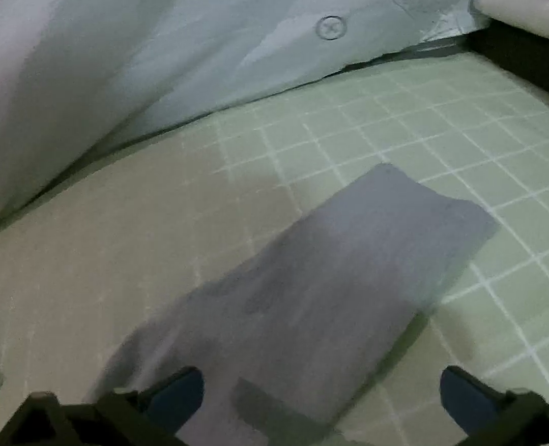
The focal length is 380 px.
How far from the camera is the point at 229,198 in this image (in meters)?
0.288

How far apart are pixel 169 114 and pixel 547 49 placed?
404mm

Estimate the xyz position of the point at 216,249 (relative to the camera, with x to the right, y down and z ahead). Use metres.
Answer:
(-0.039, 0.017, 0.251)

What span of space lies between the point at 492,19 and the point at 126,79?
0.422m

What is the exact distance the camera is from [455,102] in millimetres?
318

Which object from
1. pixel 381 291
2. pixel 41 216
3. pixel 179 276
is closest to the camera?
pixel 381 291

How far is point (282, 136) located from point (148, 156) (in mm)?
143

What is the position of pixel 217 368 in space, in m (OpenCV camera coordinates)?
(-0.031, 0.074, 0.186)

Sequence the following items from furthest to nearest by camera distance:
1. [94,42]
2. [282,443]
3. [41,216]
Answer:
[41,216], [94,42], [282,443]

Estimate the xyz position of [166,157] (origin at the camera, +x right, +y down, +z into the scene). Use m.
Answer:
(-0.107, -0.066, 0.363)

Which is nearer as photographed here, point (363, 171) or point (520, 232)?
point (520, 232)

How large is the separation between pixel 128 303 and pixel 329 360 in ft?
0.465

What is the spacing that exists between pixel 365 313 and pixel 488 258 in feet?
0.258

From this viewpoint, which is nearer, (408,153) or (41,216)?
(408,153)

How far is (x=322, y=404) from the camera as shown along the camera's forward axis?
15.8 centimetres

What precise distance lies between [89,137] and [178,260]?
22.8 cm

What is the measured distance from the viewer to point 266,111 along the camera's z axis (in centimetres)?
37.8

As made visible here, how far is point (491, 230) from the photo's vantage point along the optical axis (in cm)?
20.3

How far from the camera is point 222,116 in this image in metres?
0.394

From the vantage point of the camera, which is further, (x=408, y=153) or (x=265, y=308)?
(x=408, y=153)

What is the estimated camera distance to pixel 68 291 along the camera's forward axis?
26.6cm

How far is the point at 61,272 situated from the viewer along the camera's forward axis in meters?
0.286

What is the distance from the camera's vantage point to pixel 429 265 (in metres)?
0.197
